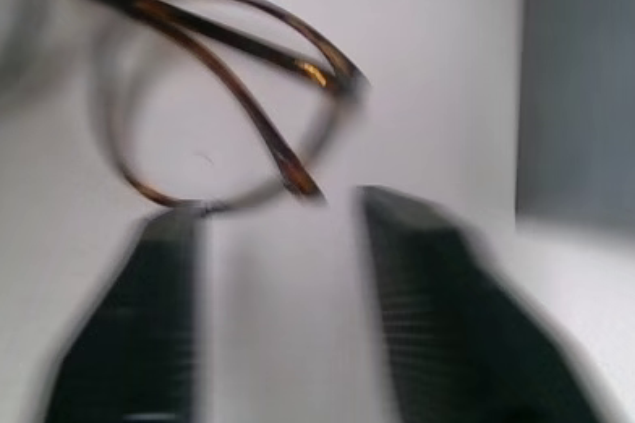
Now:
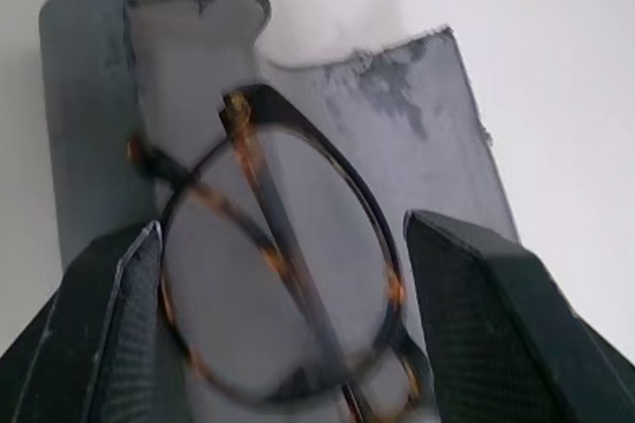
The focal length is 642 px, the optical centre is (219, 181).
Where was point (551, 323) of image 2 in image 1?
on the gripper
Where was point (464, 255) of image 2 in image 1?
on the gripper
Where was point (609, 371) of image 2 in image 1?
on the gripper
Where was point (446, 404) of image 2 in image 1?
on the gripper
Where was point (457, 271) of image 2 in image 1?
on the gripper
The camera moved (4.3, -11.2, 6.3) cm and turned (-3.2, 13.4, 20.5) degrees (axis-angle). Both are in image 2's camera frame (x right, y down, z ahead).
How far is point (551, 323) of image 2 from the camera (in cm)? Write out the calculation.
Match in image 1: it moves with the camera, so can't triangulate
Depth ≈ 6.6 cm
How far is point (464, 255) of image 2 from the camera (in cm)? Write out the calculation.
Match in image 1: it moves with the camera, so can't triangulate
Depth ≈ 7.9 cm
